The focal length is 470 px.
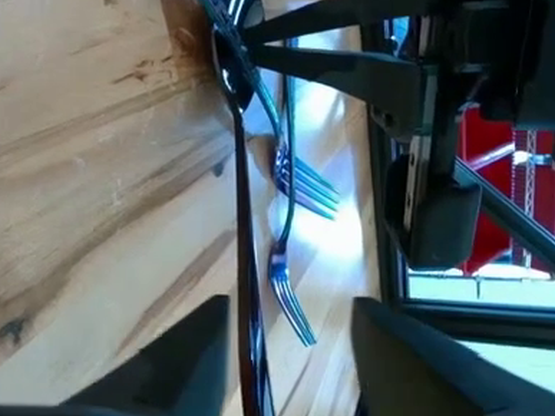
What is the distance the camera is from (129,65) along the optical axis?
12.9 cm

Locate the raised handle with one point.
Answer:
(245, 286)

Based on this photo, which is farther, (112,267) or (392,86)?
(392,86)

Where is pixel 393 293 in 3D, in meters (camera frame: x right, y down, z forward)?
(0.128, 0.096, 0.526)

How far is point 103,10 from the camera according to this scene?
119 millimetres

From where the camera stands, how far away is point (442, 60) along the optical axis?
7.06 inches

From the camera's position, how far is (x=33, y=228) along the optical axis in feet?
0.322

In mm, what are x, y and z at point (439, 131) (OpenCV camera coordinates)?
(63, -30, 190)

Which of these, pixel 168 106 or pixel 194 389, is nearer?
pixel 194 389

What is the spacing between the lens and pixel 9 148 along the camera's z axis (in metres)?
0.091

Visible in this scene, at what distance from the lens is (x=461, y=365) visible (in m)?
0.071

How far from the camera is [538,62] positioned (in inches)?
5.04

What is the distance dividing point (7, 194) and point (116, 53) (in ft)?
0.171

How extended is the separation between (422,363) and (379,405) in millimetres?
14

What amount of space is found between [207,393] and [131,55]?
9.6 centimetres

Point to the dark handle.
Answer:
[243, 327]

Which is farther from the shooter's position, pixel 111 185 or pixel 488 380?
pixel 111 185

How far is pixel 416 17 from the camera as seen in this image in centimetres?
18.2

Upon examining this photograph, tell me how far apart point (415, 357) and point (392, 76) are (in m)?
0.135
